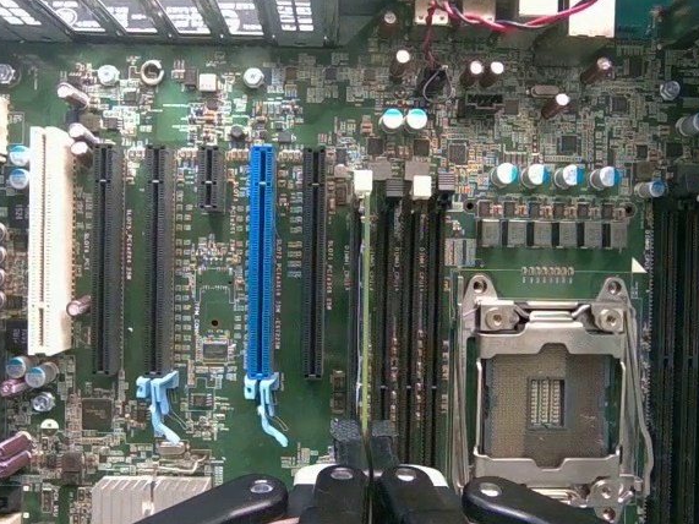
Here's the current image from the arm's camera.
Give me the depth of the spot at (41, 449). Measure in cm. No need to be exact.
19 cm.
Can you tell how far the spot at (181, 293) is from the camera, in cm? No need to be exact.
20 cm.
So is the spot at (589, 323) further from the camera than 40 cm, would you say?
No.
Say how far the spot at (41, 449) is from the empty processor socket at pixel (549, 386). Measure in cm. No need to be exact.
21 cm.
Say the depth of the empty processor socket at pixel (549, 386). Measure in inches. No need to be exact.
8 in.
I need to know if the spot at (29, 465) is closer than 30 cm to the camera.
Yes.
